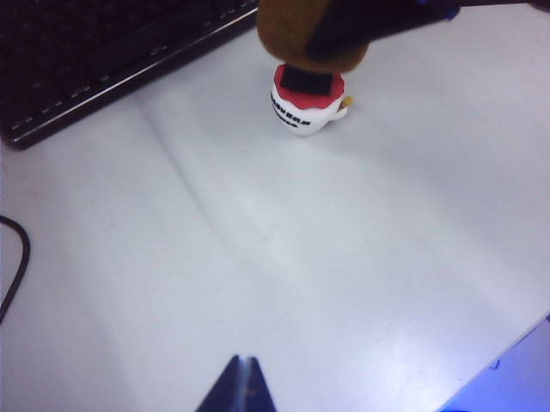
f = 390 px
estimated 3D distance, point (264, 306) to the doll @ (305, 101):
145 millimeters
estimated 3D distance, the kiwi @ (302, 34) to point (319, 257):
142 millimeters
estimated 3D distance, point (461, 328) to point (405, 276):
46 millimeters
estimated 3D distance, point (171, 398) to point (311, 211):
151 millimeters
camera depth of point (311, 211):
288 millimeters
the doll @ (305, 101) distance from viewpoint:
277 millimeters
